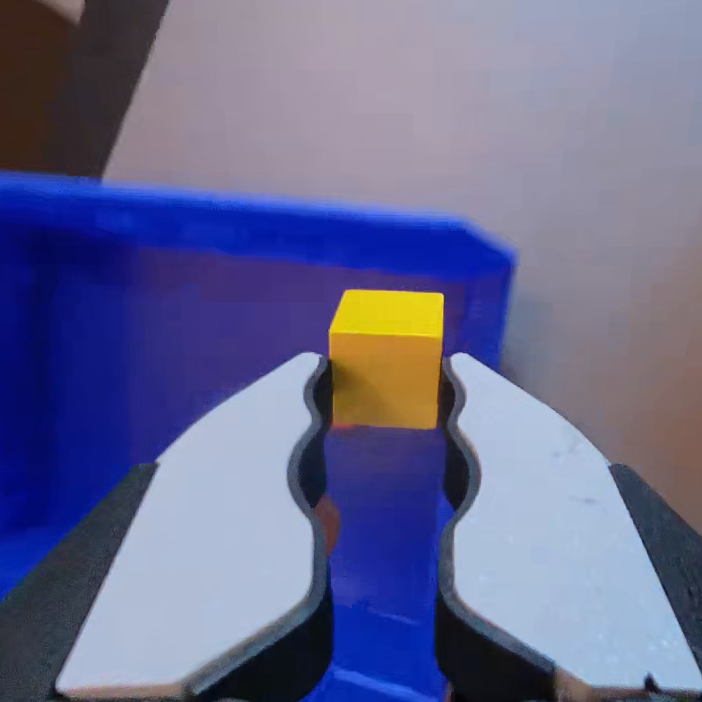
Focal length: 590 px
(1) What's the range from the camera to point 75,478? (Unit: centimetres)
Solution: 37.4 cm
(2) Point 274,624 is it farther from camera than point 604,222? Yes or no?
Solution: No
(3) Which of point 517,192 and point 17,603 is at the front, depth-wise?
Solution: Point 17,603
